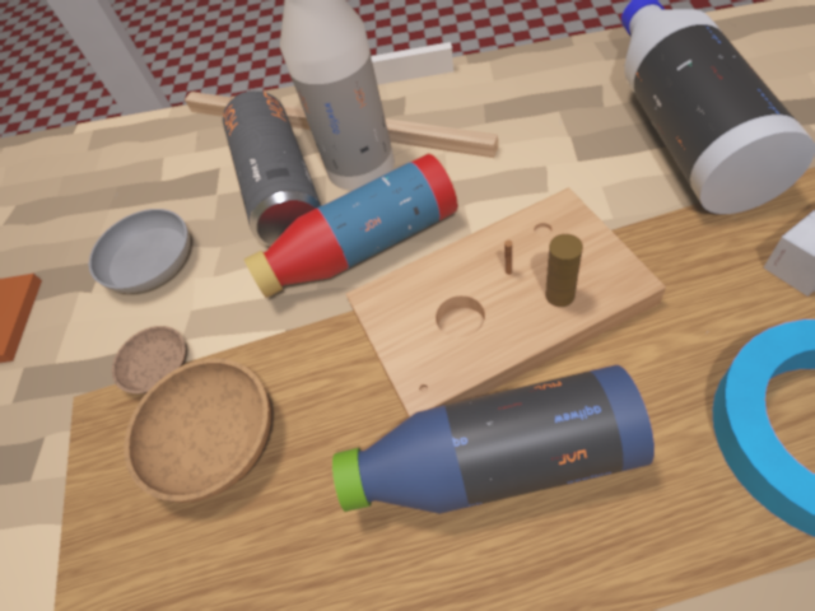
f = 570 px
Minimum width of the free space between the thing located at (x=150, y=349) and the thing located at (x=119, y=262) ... 1.3 inches
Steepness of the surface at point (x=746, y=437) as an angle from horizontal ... 0 degrees
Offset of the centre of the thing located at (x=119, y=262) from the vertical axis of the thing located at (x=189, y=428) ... 6.6 inches
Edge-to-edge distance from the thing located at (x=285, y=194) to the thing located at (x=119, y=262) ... 1.9 inches
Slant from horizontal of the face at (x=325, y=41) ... 65 degrees
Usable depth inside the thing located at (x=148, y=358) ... 0.3 inches
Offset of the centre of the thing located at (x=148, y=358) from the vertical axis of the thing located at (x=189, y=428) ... 3.0 inches
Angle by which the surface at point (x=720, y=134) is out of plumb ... 48 degrees
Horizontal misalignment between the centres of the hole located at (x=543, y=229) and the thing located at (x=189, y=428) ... 9.7 inches
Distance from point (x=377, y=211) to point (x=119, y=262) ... 8.5 inches
